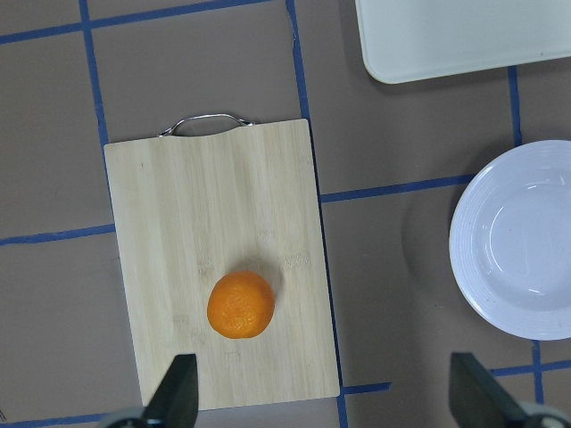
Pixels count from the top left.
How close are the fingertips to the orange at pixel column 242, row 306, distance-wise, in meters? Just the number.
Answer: 0.268
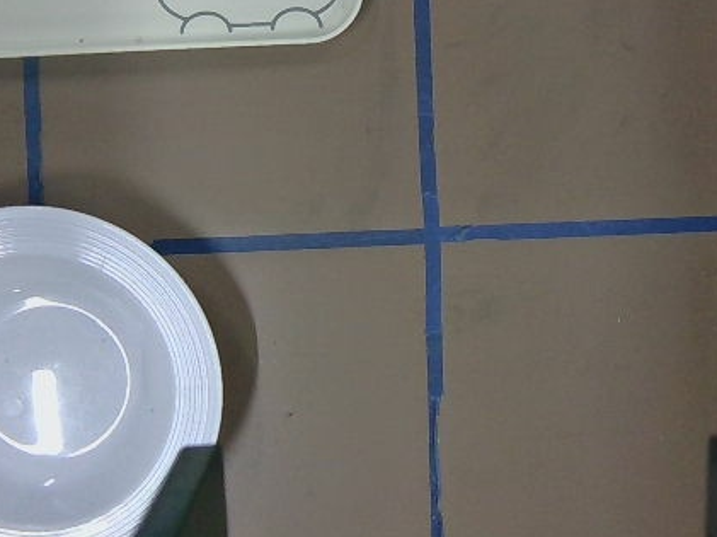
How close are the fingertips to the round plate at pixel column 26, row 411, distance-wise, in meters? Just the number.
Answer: 0.419
